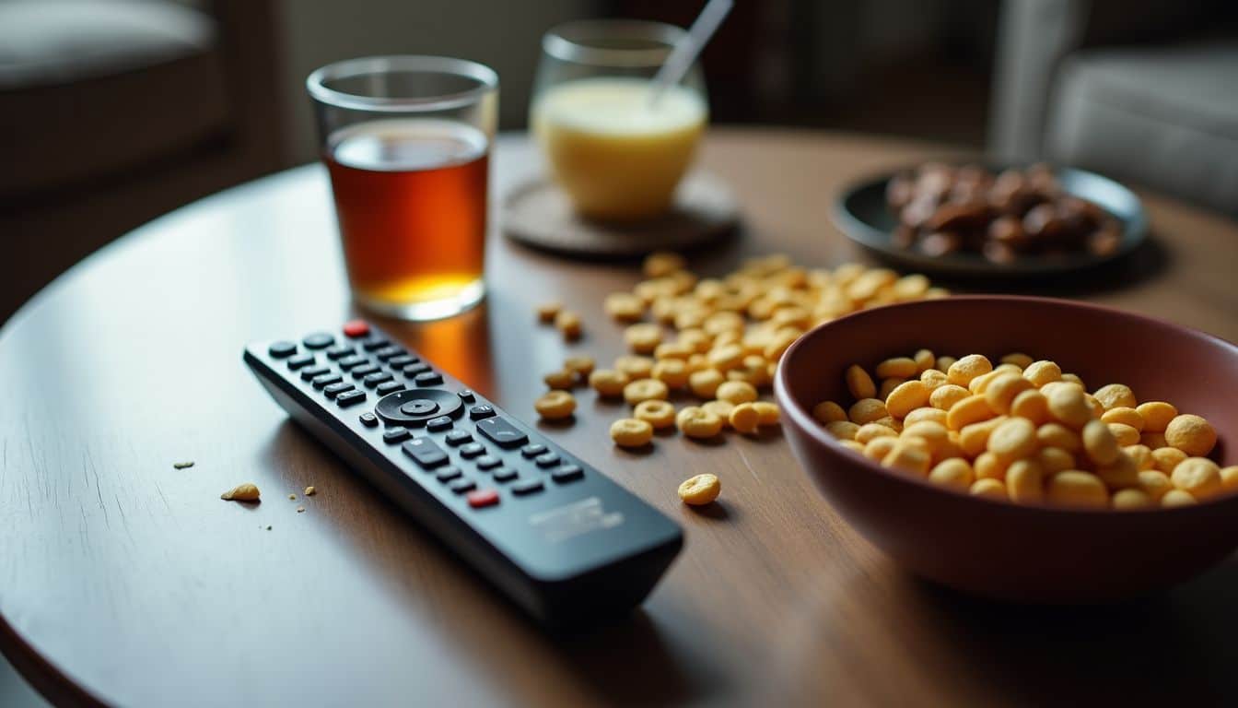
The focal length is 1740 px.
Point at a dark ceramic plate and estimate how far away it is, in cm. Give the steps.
Pixel: (1080, 183)
Opposite edges: (842, 229), (1147, 226)
Size in the image = √((1147 - 842)² + (229 - 226)²) = 305 px
Physical size ≈ 13.7 cm
Distance from the camera = focal length · physical size / size in the image = 1740 · 13.7 / 305 = 78.2 cm
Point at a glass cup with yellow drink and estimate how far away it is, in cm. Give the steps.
Pixel: (616, 117)
Opposite edges: (594, 20), (636, 218)
Size in the image = √((636 - 594)² + (218 - 20)²) = 202 px
Physical size ≈ 9.3 cm
Distance from the camera = focal length · physical size / size in the image = 1740 · 9.3 / 202 = 80.1 cm
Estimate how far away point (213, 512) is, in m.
0.56
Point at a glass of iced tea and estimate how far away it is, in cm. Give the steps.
Pixel: (410, 178)
Opposite edges: (395, 56), (425, 319)
Size in the image = √((425 - 395)² + (319 - 56)²) = 265 px
Physical size ≈ 10.5 cm
Distance from the camera = focal length · physical size / size in the image = 1740 · 10.5 / 265 = 68.9 cm
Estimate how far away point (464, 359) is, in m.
0.66
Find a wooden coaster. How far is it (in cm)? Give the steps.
Pixel: (597, 237)
Opposite edges: (500, 222), (738, 218)
Size in the image = √((738 - 500)² + (222 - 218)²) = 238 px
Physical size ≈ 10.9 cm
Distance from the camera = focal length · physical size / size in the image = 1740 · 10.9 / 238 = 79.7 cm
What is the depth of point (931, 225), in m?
0.76
